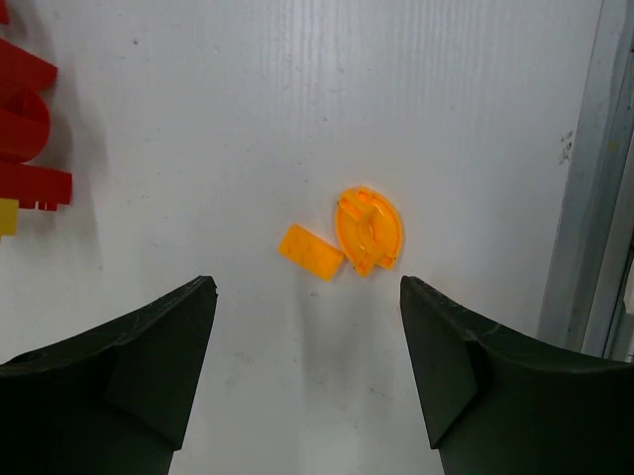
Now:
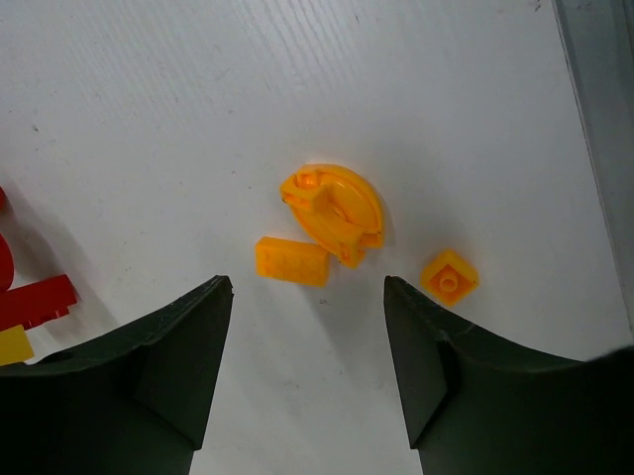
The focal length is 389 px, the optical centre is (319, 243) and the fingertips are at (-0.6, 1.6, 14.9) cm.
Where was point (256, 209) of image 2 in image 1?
[301, 199]
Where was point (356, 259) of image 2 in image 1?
[369, 270]
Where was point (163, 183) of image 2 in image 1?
[230, 143]
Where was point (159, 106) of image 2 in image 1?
[267, 85]
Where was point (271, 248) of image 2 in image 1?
[300, 235]
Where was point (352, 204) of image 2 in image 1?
[383, 229]
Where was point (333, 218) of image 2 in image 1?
[366, 233]
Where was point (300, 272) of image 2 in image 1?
[316, 263]
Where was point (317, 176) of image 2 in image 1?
[371, 198]
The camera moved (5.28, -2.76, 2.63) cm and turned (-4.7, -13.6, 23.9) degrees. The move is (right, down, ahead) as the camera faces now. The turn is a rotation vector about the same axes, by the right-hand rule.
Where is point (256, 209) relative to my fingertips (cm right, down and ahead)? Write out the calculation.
Match in image 1: (301, 199)
Lens distortion: small
With the camera's turn undone = (301, 199) rotated by (4.7, 13.6, -23.9) degrees = (368, 158)
Disparity in x = 368 − 256 = 112 px
Pixels from centre = 368 − 319 = 49 px
Depth = (focal length × move right − pixels from centre × move ahead) / disparity = (389 × 5.28 − 49 × 2.63) / 112 = (2053.92 − 128.87) / 112 = 1925.05 / 112 = 17.2 cm
Right of the camera = (x − centre x) × depth / focal length = (256 − 319) × 17.2 / 389 = -2.8 cm
Down from the camera = (y − centre y) × depth / focal length = (209 − 243) × 17.2 / 389 = -1.5 cm
Offset = (right, down, depth) − fingertips = (-2.8, -1.5, 17.2) − (-0.6, 1.6, 14.9) = (-2.2, -3.1, 2.3) cm
Is that point where the fingertips would close? no
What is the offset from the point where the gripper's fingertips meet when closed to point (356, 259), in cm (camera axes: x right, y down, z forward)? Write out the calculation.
Match in image 1: (369, 270)
Lens distortion: small
With the camera's turn undone = (369, 270) rotated by (4.7, 13.6, -23.9) degrees = (465, 196)
Disparity in x = 465 − 356 = 109 px
Pixels from centre = 465 − 319 = 146 px
Depth = (focal length × move right − pixels from centre × move ahead) / disparity = (389 × 5.28 − 146 × 2.63) / 109 = (2053.92 − 383.98) / 109 = 1669.94 / 109 = 15.3 cm
Right of the camera = (x − centre x) × depth / focal length = (356 − 319) × 15.3 / 389 = 1.5 cm
Down from the camera = (y − centre y) × depth / focal length = (259 − 243) × 15.3 / 389 = 0.6 cm
Offset = (right, down, depth) − fingertips = (1.5, 0.6, 15.3) − (-0.6, 1.6, 14.9) = (2.1, -1.0, 0.4) cm
Is that point where the fingertips would close? maybe
